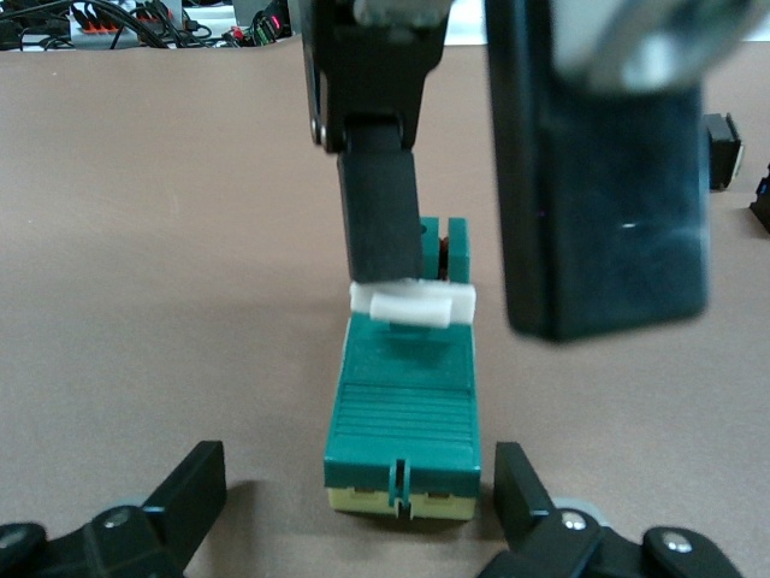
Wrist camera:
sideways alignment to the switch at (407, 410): 16 mm to the right
